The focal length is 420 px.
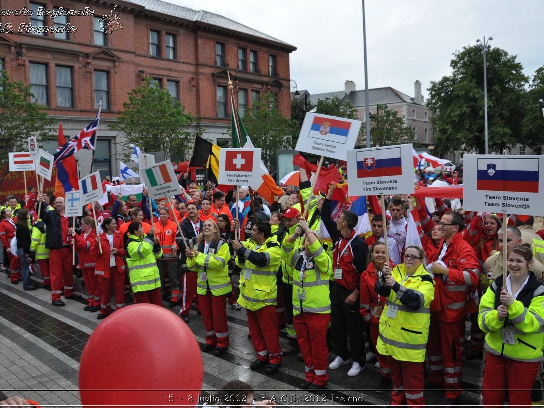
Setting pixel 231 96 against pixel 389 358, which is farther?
pixel 231 96

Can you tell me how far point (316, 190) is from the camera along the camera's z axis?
7.94 meters

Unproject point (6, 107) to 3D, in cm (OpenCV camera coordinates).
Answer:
(-1224, -446, 1916)

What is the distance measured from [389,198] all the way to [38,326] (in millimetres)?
6987

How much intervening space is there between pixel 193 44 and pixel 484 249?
3280cm

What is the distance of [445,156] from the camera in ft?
190

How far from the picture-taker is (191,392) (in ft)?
4.39

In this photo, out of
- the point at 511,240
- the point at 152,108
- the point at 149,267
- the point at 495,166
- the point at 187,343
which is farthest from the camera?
the point at 152,108

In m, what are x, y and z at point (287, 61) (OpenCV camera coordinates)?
(1.58, -14.33, 42.27)

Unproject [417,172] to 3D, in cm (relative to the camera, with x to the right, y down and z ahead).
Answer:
(817, -174, 2358)

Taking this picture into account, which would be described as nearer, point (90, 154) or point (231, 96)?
point (231, 96)

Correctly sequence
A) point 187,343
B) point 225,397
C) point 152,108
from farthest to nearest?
1. point 152,108
2. point 225,397
3. point 187,343

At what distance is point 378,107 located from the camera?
183 ft

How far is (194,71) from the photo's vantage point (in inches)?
1359

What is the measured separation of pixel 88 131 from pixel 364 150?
917 cm

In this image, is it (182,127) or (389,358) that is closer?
(389,358)

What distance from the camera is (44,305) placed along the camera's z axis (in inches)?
359

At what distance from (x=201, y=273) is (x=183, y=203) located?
170 inches

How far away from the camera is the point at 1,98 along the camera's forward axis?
733 inches

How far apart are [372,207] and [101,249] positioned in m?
5.22

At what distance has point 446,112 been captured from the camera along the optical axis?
47581 mm

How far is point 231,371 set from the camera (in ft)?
18.9

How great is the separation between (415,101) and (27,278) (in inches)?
3134
